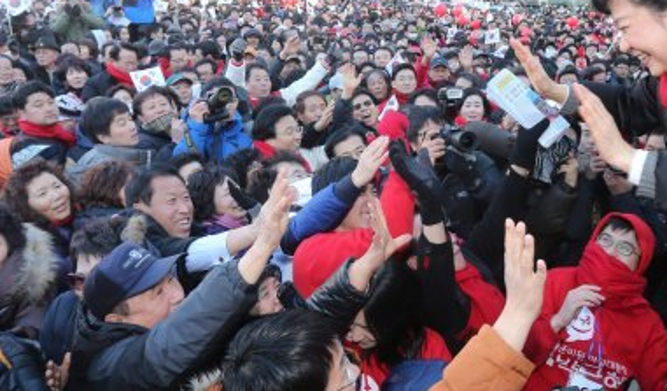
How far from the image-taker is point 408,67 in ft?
21.1

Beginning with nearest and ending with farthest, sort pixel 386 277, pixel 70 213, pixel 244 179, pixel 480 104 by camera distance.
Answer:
pixel 386 277 < pixel 70 213 < pixel 244 179 < pixel 480 104

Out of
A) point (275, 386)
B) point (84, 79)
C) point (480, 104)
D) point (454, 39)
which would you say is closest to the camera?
point (275, 386)

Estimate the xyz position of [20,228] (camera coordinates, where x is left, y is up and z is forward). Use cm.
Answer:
(144, -15, 277)

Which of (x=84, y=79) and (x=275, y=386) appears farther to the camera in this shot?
(x=84, y=79)

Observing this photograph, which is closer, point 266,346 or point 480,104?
point 266,346

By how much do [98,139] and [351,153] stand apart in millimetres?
1964

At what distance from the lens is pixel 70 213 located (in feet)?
10.6

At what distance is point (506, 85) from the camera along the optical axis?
8.00 ft

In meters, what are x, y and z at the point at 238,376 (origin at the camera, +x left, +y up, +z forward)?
(0.22, -0.43, 1.38)

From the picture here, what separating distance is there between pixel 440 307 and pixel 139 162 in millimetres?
2812

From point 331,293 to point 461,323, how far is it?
559 millimetres

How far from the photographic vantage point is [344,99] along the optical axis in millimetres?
5760

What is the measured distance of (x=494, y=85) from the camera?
241 cm

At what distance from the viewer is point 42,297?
2.52 m

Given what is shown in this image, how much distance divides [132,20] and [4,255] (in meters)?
9.93

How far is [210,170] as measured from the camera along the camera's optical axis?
3.64m

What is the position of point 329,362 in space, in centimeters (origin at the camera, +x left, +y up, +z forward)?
(0, -42, 141)

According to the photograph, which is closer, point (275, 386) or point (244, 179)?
point (275, 386)

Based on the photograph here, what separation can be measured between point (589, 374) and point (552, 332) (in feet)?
1.03

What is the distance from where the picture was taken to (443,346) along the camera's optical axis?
2.08 m

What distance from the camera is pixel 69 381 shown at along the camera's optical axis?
180 cm

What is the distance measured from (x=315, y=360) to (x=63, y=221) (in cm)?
231
